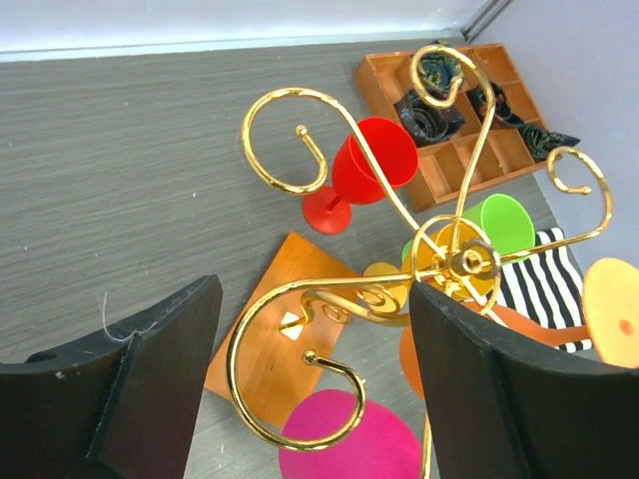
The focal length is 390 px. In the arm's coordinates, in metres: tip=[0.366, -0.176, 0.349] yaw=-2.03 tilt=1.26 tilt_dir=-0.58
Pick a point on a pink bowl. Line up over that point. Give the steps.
Pink bowl: pixel (382, 449)
Spot straight below the gripper: (208, 351)
Gap right in the image ≈ 0.095 m
Gap up in the image ≈ -0.075 m
Image right, in the arm's axes = (cos(yaw), sin(yaw)) = (cos(-2.03), sin(-2.03)) = (-0.443, -0.896)
Image up, in the arm's axes = (-sin(yaw), cos(yaw)) = (0.896, -0.443)
Move = gap right * image right + gap up * image up = 0.095 * (-0.443, -0.896) + (-0.075) * (0.896, -0.443) = (-0.109, -0.052) m
New position = tip + move = (0.366, -0.176) + (-0.109, -0.052) = (0.257, -0.228) m
Distance to move = sqrt((-0.109)^2 + (-0.052)^2) = 0.121 m
Lined up before moving (within 0.02 m)? 0.121 >= 0.02, so no
